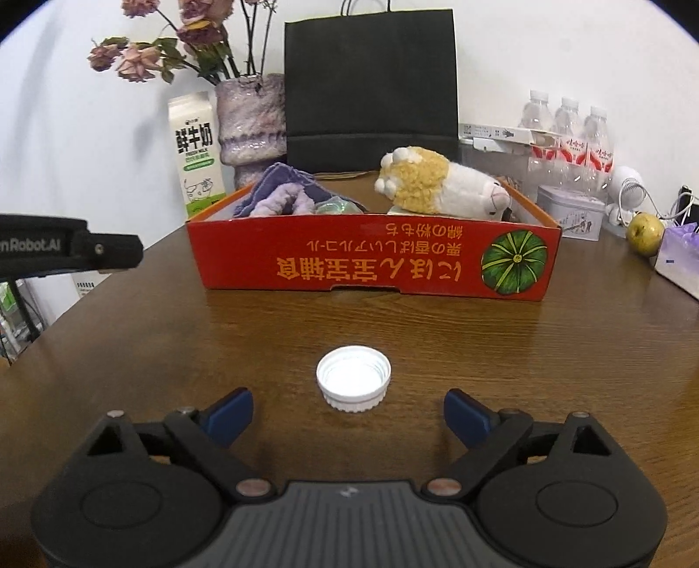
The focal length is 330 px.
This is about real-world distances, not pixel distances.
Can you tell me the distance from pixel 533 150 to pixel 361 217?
1.249 ft

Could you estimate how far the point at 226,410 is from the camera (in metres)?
0.110

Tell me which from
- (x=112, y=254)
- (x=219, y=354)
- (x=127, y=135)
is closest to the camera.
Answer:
(x=112, y=254)

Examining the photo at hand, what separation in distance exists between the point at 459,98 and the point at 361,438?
0.549 m

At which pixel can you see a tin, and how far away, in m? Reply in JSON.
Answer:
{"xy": [570, 210], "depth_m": 0.378}

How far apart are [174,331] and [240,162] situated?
32.8cm

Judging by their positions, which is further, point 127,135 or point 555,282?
point 127,135

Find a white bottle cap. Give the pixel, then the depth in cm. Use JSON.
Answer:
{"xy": [354, 385], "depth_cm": 17.0}

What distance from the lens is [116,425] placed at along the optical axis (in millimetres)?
69

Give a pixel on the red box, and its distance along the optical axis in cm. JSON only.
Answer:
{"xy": [371, 262], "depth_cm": 26.0}

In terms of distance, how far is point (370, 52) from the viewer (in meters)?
0.343

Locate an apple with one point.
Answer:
(645, 227)

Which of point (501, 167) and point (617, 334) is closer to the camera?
point (617, 334)

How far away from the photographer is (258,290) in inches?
11.64

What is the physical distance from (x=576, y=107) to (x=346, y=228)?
501 millimetres

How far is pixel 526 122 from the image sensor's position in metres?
0.424

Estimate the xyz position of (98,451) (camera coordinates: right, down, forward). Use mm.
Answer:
(-67, 36, 61)

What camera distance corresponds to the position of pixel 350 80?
0.373 metres

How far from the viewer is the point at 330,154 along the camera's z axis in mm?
439

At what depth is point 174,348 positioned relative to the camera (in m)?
0.229

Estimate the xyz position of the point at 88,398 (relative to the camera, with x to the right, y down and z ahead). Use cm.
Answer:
(-19.8, 6.3, 18.0)
